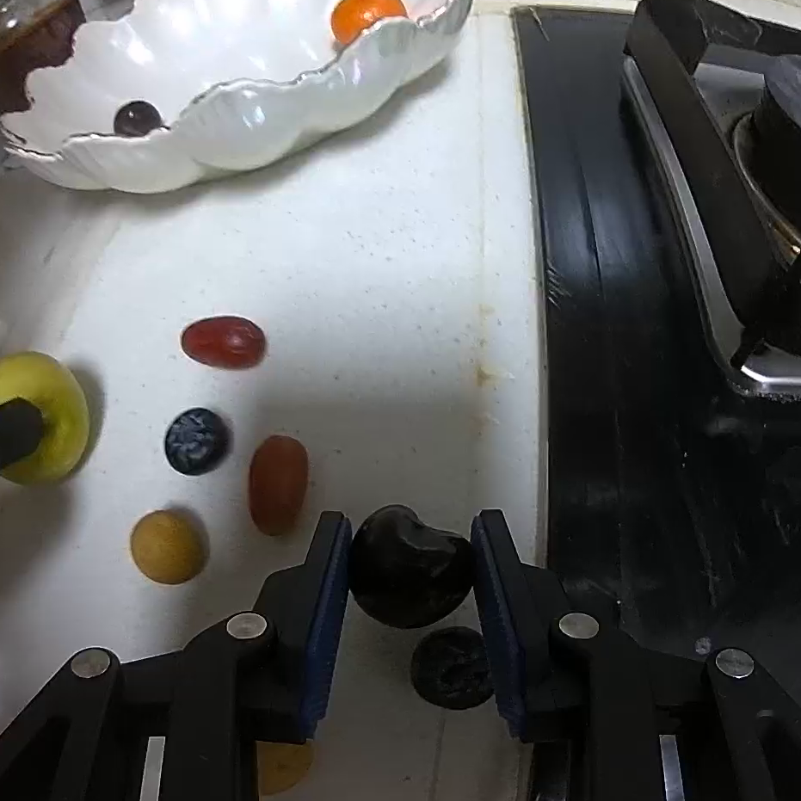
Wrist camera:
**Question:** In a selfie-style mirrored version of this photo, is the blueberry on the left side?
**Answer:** no

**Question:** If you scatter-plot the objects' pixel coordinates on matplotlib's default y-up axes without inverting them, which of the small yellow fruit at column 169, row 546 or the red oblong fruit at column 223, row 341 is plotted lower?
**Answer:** the red oblong fruit

